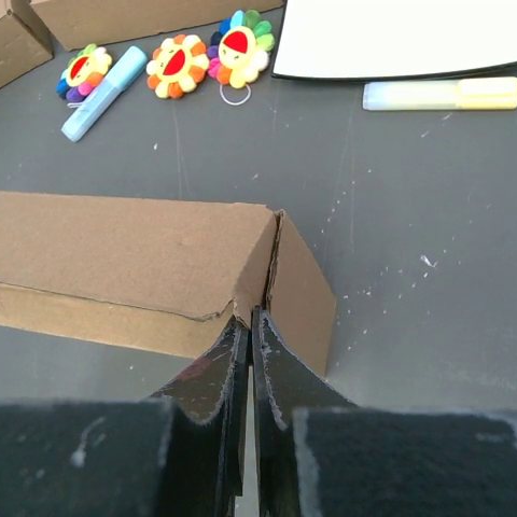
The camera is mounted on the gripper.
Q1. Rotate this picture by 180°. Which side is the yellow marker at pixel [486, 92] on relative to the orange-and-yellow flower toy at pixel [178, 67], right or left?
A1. left

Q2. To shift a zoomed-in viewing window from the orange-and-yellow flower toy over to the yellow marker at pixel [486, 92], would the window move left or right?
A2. right

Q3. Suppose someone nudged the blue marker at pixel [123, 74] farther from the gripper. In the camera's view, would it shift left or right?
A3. left

